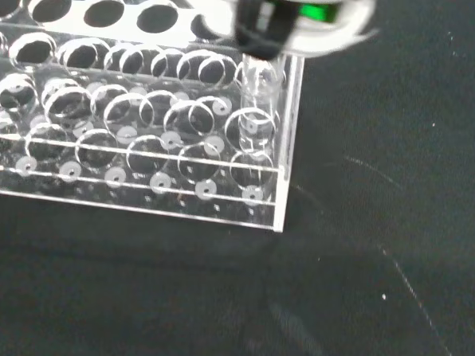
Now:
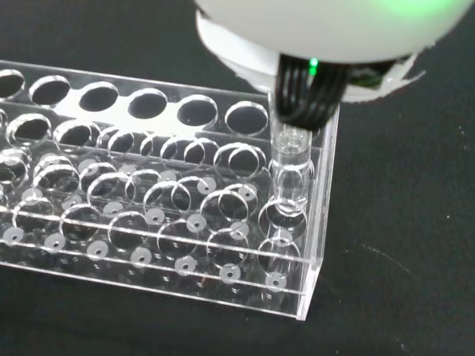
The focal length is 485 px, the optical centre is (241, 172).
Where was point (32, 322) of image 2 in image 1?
[12, 244]
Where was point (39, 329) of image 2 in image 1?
[20, 250]
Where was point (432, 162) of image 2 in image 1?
[419, 70]
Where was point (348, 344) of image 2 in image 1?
[330, 252]
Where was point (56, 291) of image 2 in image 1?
[35, 214]
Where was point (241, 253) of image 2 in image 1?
[221, 170]
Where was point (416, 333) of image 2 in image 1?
[398, 239]
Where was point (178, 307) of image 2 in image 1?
[159, 225]
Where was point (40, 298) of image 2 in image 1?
[19, 221]
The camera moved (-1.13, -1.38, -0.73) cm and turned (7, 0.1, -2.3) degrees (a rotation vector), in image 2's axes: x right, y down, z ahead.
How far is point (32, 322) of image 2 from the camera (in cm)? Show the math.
In image 1: (12, 244)
Lens distortion: small
Corrected for the turn = (12, 244) rotated by (-7, -0.1, 2.3) degrees = (1, 296)
Shift in x = 1 − 32 = -31 px
Pixels from centre = 1 − 241 = -240 px
Depth = (focal length × move right − pixels from centre × move ahead) ÷ shift = (485 × (-1.13) − (-240) × (-0.73)) ÷ (-31) = (-548.05 − 175.2) ÷ (-31) = -723.25 ÷ (-31) = 23.3 cm
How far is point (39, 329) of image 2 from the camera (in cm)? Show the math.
In image 1: (20, 250)
Lens distortion: small
Corrected for the turn = (20, 250) rotated by (-7, -0.1, 2.3) degrees = (9, 303)
Shift in x = 9 − 39 = -30 px
Pixels from centre = 9 − 241 = -232 px
Depth = (focal length × move right − pixels from centre × move ahead) ÷ shift = (485 × (-1.13) − (-232) × (-0.73)) ÷ (-30) = (-548.05 − 169.36) ÷ (-30) = -717.41 ÷ (-30) = 23.9 cm
